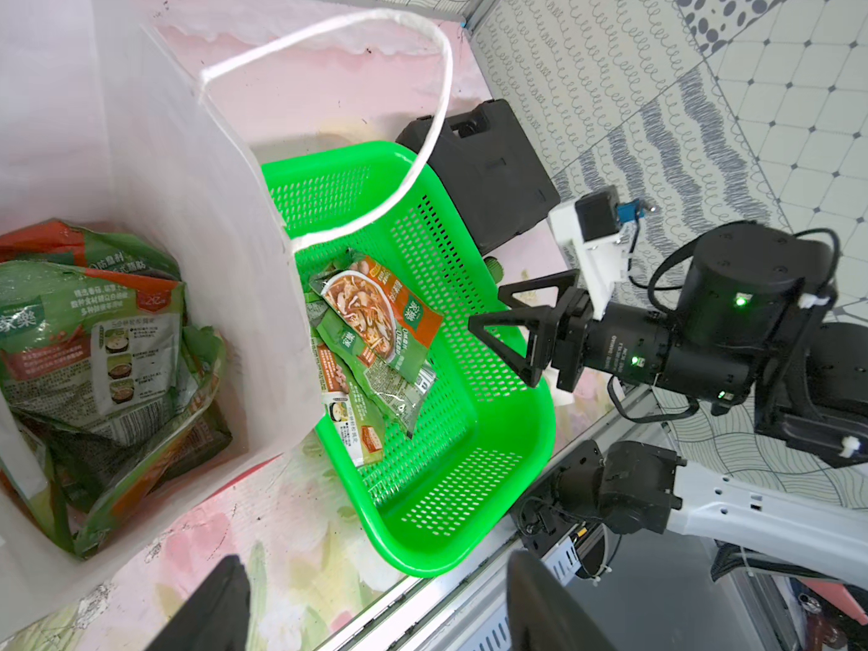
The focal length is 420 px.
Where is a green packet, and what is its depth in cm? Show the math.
Location: (73, 329)
Opposite edges: (62, 428), (85, 269)
Span in the image = √((85 − 62)² + (428 − 269)²) = 161 px
Physical span ≈ 9.8 cm
Distance from the camera = focal length × physical span / span in the image = 420 × 9.8 / 161 = 25.6 cm
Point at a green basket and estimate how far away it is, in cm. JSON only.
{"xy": [450, 480], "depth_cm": 47.1}
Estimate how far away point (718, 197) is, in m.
0.60
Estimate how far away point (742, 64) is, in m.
0.55
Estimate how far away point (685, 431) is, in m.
0.73
